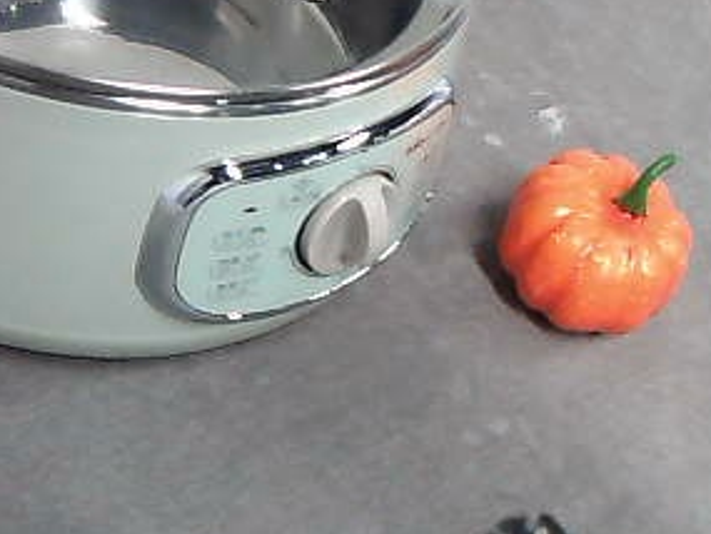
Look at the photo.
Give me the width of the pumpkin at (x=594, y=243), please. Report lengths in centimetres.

Around 8.3 centimetres, I'd say.

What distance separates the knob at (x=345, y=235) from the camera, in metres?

I'd estimate 0.382 metres.

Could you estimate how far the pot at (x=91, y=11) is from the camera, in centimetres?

I'd say 48.4 centimetres.

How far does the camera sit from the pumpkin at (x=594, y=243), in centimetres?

It's 47.0 centimetres away.

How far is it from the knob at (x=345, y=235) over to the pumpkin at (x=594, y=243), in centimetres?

Approximately 12.5 centimetres.

